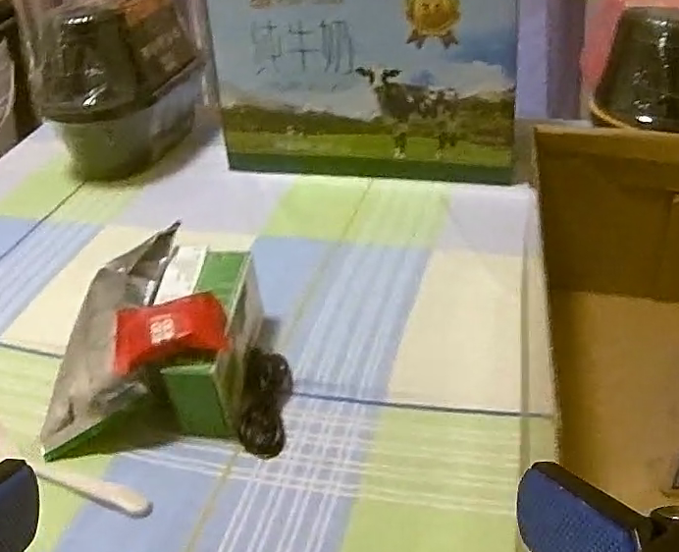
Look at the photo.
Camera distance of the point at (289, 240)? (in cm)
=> about 59.7 centimetres
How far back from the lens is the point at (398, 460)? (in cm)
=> about 40.3 centimetres
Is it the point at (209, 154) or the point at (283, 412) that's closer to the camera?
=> the point at (283, 412)
